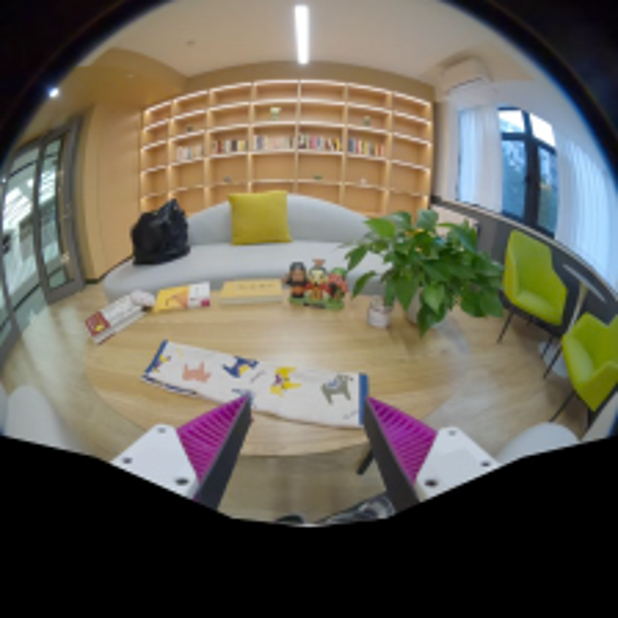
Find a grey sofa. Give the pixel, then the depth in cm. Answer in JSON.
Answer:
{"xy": [235, 244], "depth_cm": 150.6}

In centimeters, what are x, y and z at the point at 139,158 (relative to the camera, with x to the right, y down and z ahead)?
(-223.4, -196.4, 204.6)

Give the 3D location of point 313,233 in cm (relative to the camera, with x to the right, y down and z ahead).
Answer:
(2.6, -53.2, 165.6)

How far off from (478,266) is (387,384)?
13.58 inches

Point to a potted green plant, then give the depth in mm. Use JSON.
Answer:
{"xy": [423, 266], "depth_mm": 494}

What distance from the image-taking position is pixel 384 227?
53.7 centimetres

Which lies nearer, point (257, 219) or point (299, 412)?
point (299, 412)

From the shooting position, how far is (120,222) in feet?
6.81

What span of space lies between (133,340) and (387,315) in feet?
2.41

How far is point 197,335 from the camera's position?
59.9 centimetres

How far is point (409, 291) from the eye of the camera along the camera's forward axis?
0.50 metres

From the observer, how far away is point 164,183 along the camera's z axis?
252.7cm

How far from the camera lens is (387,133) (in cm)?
223.7

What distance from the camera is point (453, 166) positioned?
2206 millimetres

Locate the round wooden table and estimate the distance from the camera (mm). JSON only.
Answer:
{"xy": [415, 354], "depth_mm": 577}

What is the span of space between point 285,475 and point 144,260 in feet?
4.35

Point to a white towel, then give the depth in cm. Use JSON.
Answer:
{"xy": [255, 379], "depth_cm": 48.0}

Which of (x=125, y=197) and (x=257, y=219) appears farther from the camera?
(x=125, y=197)

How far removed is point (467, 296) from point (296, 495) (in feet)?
2.72

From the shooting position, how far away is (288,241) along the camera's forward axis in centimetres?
158.2

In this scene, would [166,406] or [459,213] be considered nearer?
[166,406]
